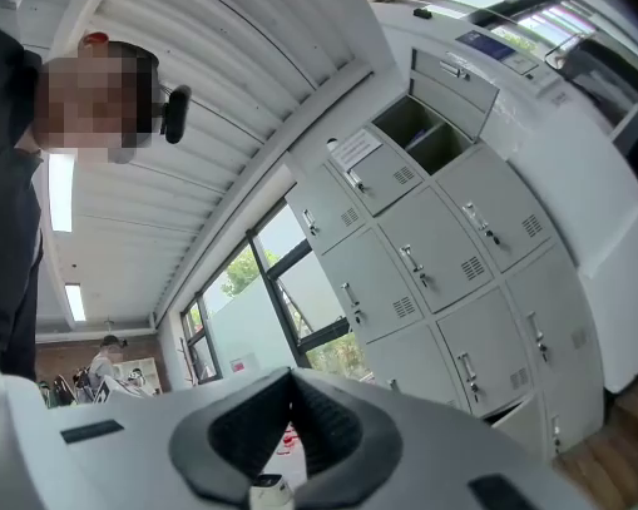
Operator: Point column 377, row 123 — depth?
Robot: approx. 91.5 cm
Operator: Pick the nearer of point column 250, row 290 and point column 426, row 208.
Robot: point column 426, row 208
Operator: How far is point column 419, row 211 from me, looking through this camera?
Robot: approx. 76.4 cm
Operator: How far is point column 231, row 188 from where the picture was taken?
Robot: approx. 208.0 cm
